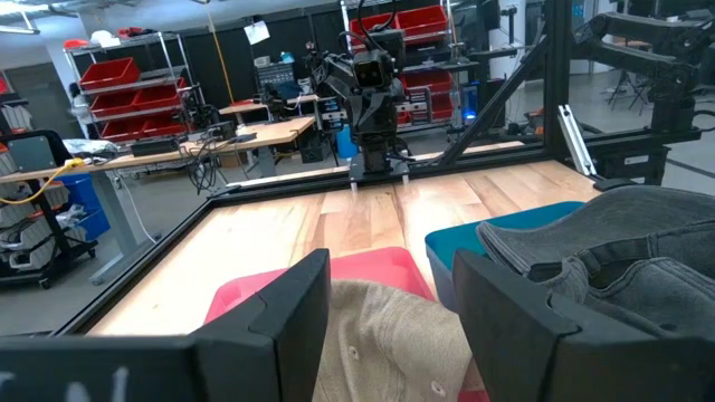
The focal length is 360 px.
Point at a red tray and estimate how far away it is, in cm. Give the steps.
Position in the image: (113, 73)
Edge pixels: (82, 78), (138, 69)
Apparent size = sqrt((138 - 82)**2 + (78 - 69)**2) = 57 px
Actual size ~ 78.2 cm
Depth = focal length * actual size / apparent size = 360 * 78.2 / 57 = 493.9 cm
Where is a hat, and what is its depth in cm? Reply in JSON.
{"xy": [396, 357], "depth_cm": 20.6}
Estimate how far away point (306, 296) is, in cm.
7.7
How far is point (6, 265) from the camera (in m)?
3.018
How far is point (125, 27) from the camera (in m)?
4.875
